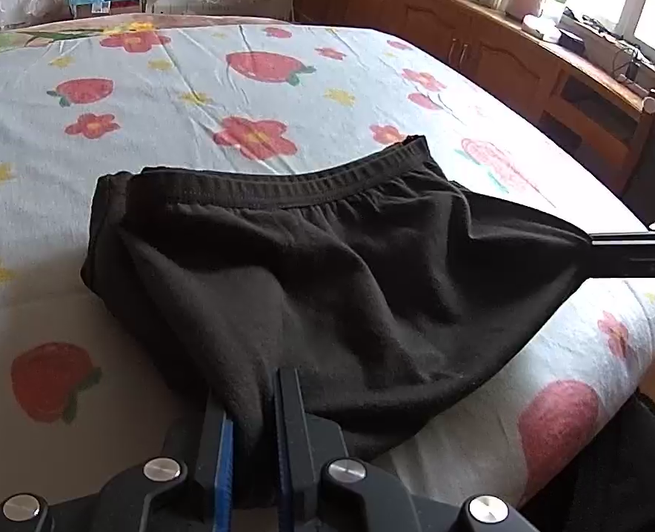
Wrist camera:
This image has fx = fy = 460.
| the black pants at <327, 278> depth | 13.5 cm. |
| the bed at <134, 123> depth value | 26.8 cm. |
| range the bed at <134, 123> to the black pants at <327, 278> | 20.5 cm. |
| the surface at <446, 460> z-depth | 16.0 cm. |
